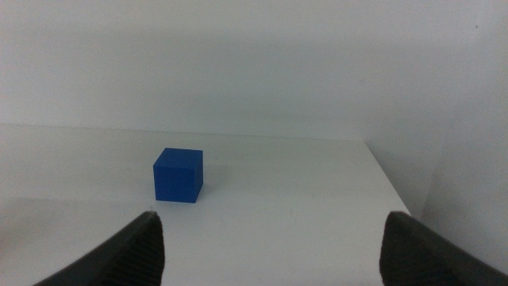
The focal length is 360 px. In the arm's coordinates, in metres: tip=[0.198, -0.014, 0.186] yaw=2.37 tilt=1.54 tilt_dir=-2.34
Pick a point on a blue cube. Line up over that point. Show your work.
Blue cube: pixel (178, 175)
Where the gripper would land: below the picture
Error right in the picture ~ -0.094 m
Error up in the picture ~ 0.291 m
Picture right, in the arm's axes = (cos(yaw), sin(yaw)) = (cos(2.37), sin(2.37)) = (-0.717, 0.697)
Picture up, in the arm's axes = (-sin(yaw), cos(yaw)) = (-0.697, -0.717)
Move = error right * picture right + error up * picture up = -0.094 * (-0.717, 0.697) + 0.291 * (-0.697, -0.717) = (-0.135, -0.274) m
Goal = tip + move = (0.198, -0.014) + (-0.135, -0.274) = (0.063, -0.288) m
Distance to move = sqrt((-0.135)**2 + (-0.274)**2) = 0.305 m
Already lined up (within 0.02 m)? 0.305 >= 0.02, so no
